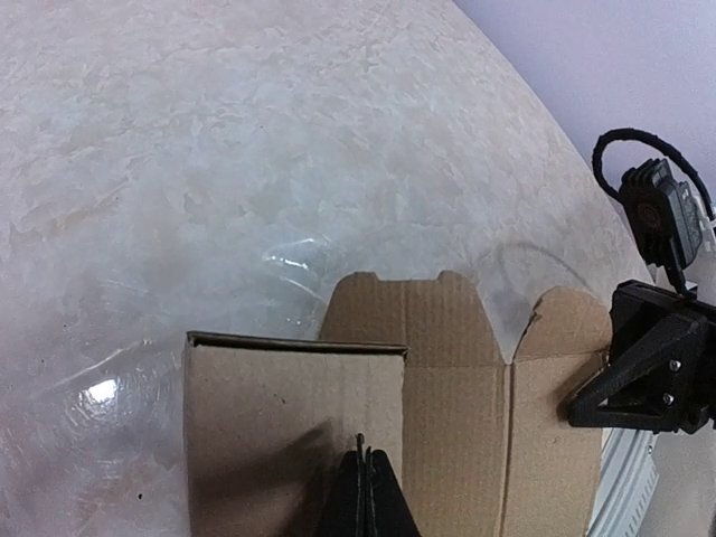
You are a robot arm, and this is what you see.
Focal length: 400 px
The vector from the brown panel at (279,414) to the point at (120,261) has a length of 15 cm.
Straight-line distance, the point at (215,350) to the point at (205,294): 12 cm.
From the point at (139,218) to the point at (160,55) it is 15 cm.
The photo places the point at (120,261) at a depth of 19 cm.
In this photo, of the brown panel at (279,414) and the point at (139,218), the more distant one is the point at (139,218).
In this image, the depth of the point at (157,138) is roughly 22 cm.
With the point at (215,350) set to zero depth, the point at (111,86) sits at 13 cm.
The point at (160,55) is at a depth of 25 cm.
